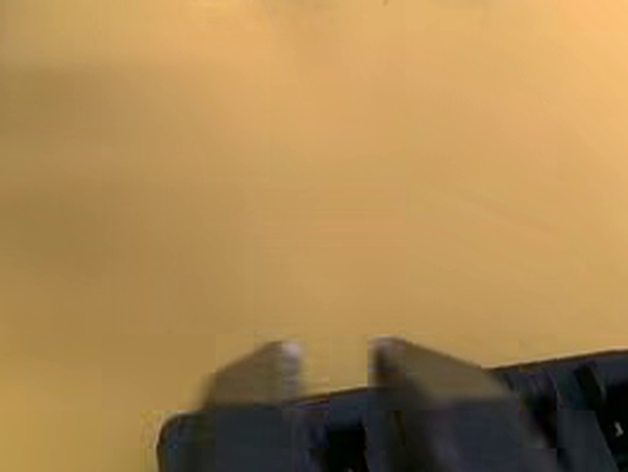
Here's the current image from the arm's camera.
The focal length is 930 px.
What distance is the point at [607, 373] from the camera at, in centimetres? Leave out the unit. 16.0
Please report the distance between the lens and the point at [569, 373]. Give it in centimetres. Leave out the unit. 16.3
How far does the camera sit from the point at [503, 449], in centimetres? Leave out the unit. 7.3
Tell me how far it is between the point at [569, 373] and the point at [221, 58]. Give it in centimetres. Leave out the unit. 10.9
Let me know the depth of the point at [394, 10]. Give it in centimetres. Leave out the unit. 24.3
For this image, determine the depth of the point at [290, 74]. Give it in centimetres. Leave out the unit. 22.2
